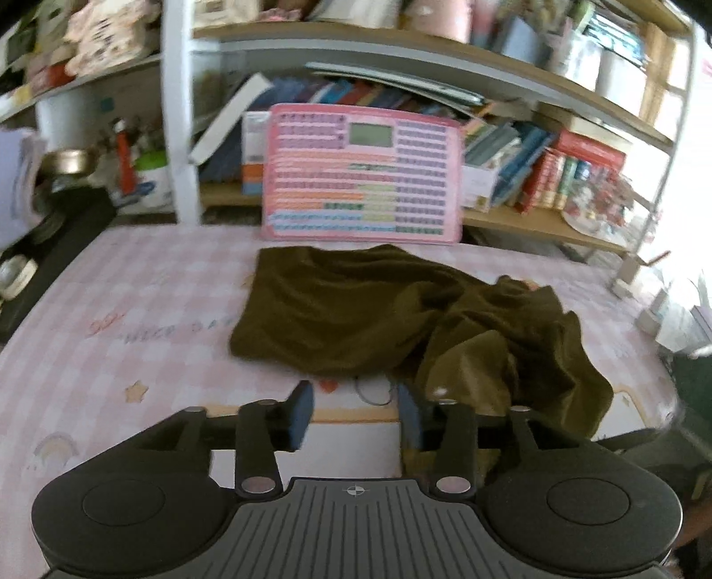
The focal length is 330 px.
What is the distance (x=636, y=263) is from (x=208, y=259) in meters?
0.738

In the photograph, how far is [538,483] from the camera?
55 mm

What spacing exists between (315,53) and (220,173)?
321mm

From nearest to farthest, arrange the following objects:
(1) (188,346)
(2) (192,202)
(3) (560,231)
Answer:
(1) (188,346) < (2) (192,202) < (3) (560,231)

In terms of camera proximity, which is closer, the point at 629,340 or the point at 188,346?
the point at 188,346

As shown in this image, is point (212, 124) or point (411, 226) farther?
point (411, 226)

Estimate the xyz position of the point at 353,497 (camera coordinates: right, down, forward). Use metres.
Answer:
(-0.001, 0.037, 0.057)

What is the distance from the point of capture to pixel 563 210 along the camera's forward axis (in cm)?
62.3

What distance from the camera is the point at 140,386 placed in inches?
10.50

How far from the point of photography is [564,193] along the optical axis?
61.7cm

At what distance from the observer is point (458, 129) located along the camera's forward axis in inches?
18.85

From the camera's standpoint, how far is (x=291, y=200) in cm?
46.9

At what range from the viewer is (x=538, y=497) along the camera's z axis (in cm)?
5.1

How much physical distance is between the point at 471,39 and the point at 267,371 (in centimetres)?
52.3

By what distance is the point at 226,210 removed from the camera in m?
0.554

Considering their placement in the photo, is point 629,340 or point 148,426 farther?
point 629,340

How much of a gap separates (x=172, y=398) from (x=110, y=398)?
0.233 ft

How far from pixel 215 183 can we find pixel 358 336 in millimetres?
431

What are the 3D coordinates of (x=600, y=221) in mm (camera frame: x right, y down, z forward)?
(531, -188, 565)

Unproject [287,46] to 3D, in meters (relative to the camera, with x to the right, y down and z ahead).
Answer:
(-0.118, -0.447, 0.433)

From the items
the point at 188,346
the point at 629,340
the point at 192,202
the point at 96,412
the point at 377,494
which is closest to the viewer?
the point at 377,494

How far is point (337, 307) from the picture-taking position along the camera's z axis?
1.160 ft

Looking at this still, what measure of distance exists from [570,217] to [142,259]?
808mm
